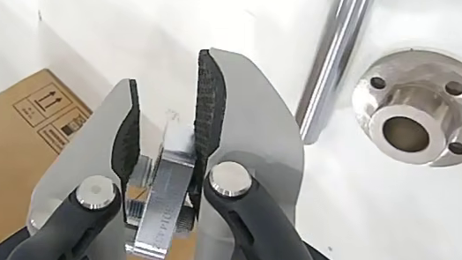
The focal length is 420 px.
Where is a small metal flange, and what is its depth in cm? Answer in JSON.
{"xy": [425, 109], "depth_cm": 16.4}
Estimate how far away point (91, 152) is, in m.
0.101
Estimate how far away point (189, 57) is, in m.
0.279
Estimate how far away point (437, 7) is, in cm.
15.7
